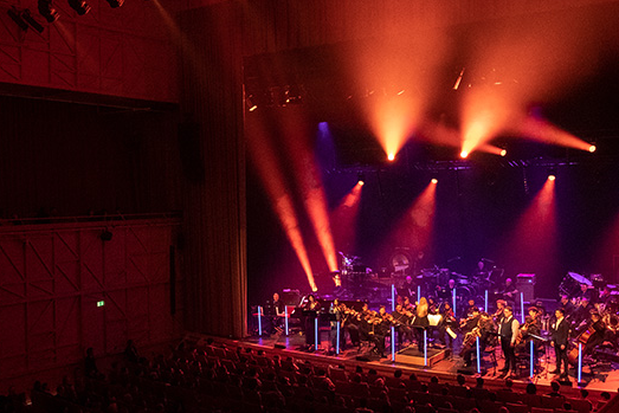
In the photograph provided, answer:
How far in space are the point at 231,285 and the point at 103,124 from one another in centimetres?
746

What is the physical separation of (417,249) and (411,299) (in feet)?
12.0

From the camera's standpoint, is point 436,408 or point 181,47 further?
point 181,47

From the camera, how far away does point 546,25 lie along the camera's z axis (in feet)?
50.1

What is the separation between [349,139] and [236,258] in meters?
6.09

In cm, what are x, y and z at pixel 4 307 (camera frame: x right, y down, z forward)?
(-775, 256, 1637)

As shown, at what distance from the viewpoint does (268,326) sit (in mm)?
20170

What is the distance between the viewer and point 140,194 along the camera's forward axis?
2234 cm

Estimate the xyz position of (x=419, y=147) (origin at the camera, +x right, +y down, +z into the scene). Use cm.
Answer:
(371, -199, 2127)

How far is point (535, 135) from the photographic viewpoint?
62.6 feet

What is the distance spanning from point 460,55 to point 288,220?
9.03 meters

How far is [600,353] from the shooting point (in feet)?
49.1

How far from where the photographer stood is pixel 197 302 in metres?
20.5

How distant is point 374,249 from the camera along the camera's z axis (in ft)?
82.2

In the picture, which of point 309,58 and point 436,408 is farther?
point 309,58

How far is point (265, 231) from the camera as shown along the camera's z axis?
73.4 ft

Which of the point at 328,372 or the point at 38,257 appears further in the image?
the point at 38,257

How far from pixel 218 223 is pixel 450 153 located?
306 inches

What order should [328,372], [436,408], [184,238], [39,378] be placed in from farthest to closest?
[184,238]
[39,378]
[328,372]
[436,408]

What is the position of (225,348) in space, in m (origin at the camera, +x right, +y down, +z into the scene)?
(-2.22, 3.75, 16.84)

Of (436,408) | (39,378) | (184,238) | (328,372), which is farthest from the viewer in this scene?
(184,238)

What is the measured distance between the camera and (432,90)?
60.3 ft

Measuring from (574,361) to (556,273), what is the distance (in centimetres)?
869
